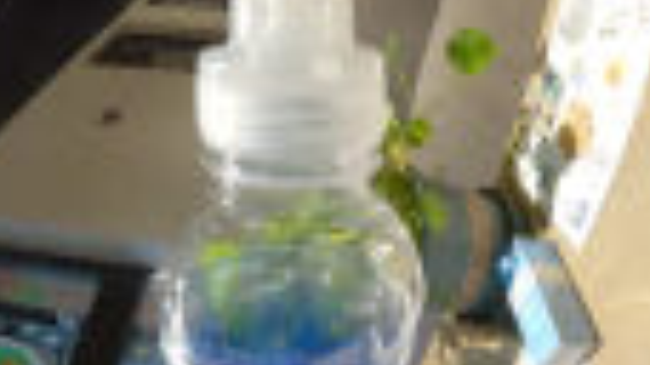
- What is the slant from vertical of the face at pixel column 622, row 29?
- 88 degrees
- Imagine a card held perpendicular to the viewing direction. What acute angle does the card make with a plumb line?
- 11 degrees
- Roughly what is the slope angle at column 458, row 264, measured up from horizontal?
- 83 degrees
